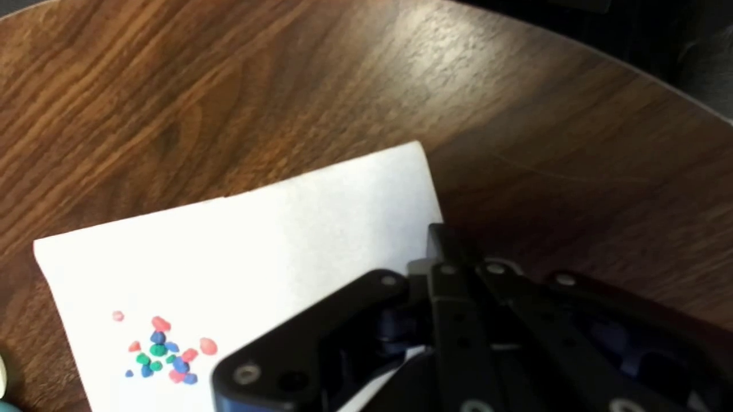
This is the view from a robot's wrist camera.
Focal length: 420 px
1. Camera-wise, pixel x=476, y=185 or pixel x=312, y=367, which is closer?
Closer: pixel x=312, y=367
2. Camera-wise, pixel x=428, y=299 or pixel x=245, y=201, which is closer?
Closer: pixel x=428, y=299
3. What is the depth value of pixel x=686, y=102?
Roughly 0.146 m from the viewpoint.
